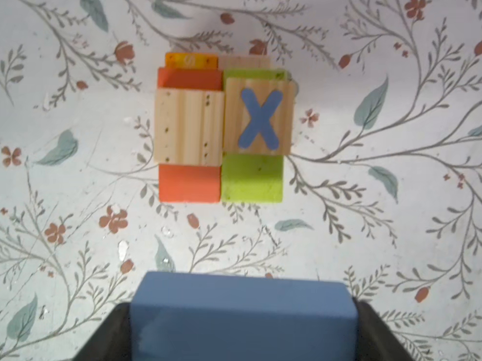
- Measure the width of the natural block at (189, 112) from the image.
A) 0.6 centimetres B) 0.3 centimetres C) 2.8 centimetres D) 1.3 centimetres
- C) 2.8 centimetres
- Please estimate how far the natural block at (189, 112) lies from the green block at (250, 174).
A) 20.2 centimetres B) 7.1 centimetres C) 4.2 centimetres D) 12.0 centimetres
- C) 4.2 centimetres
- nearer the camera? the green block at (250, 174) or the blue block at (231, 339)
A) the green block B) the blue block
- B) the blue block
